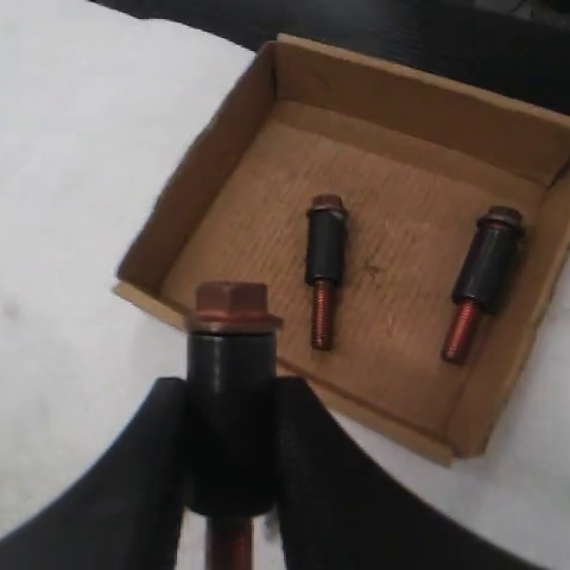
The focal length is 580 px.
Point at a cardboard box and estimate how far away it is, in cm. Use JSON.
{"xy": [407, 113], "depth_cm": 28.9}
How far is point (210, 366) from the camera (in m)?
0.106
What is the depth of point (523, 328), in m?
0.223
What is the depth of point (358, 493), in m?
0.076
